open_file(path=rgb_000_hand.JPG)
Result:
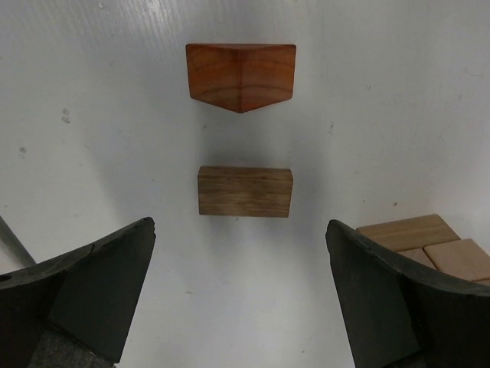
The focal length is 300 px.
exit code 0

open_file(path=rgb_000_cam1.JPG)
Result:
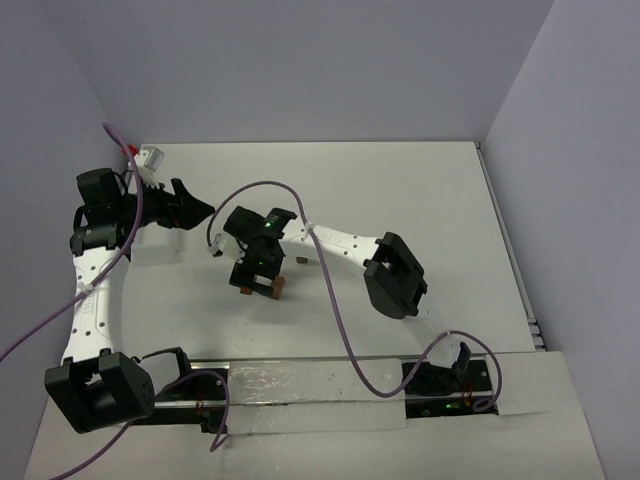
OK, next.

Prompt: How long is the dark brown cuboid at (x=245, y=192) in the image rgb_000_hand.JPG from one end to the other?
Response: Around 5.9 centimetres

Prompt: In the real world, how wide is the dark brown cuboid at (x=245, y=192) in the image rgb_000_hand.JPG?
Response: Around 3.2 centimetres

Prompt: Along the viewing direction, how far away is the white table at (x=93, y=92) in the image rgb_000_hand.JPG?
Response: Around 17.2 centimetres

